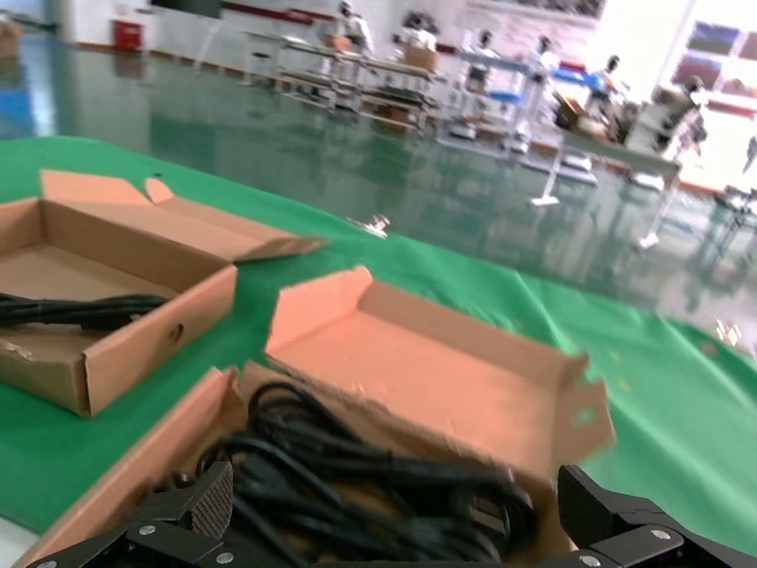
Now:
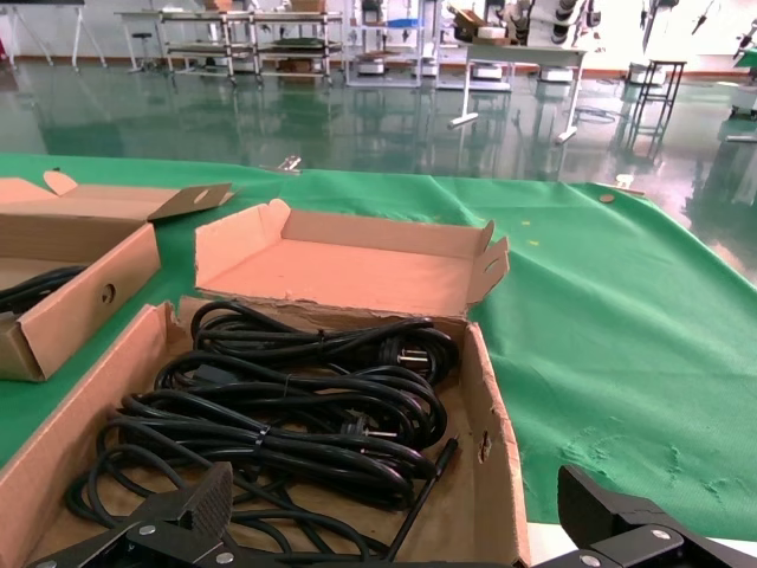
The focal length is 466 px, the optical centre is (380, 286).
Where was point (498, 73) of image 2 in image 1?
[587, 164]
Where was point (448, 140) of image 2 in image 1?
[523, 217]
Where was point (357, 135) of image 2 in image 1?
[433, 191]
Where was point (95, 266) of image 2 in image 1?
[171, 304]
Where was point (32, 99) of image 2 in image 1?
[151, 90]
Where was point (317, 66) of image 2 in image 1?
[412, 118]
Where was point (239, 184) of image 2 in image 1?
[325, 235]
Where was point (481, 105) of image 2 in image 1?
[563, 191]
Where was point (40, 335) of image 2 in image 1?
[100, 371]
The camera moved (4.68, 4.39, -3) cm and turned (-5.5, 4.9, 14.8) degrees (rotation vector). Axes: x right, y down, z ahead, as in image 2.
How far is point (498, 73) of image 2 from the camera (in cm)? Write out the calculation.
Match in image 1: (587, 164)
Lens distortion: small
Without the rotation = (587, 164) rotated by (5.5, -4.9, -14.8) degrees = (504, 75)
Disparity in x = 504 − 498 = 6 px, too small to triangulate
Depth ≈ 433.2 cm
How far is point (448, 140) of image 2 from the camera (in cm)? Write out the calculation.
Match in image 1: (523, 217)
Lens distortion: small
Without the rotation = (523, 217) rotated by (5.5, -4.9, -14.8) degrees = (456, 143)
Disparity in x = 456 − 448 = 8 px, too small to triangulate
Depth ≈ 328.4 cm
